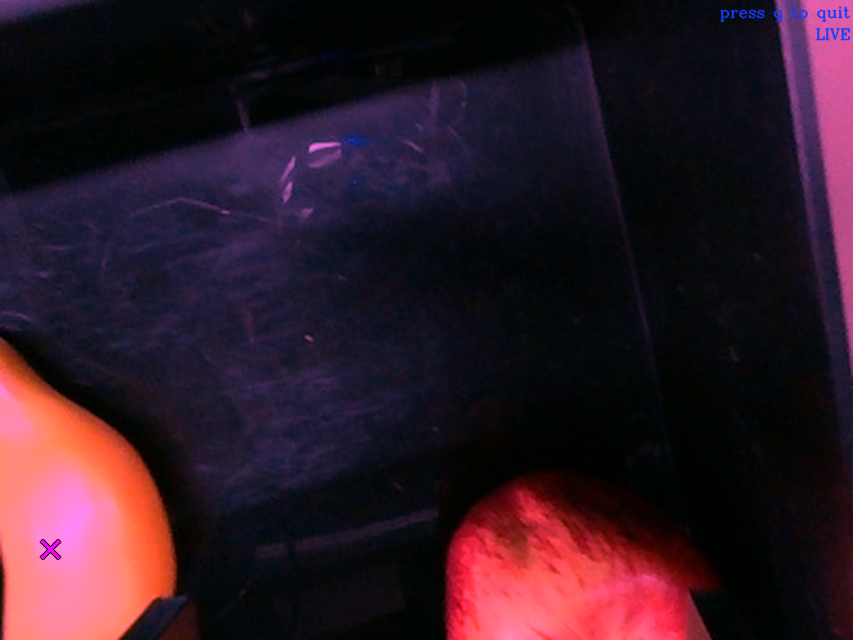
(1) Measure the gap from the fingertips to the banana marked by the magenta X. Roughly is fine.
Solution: 10 cm.
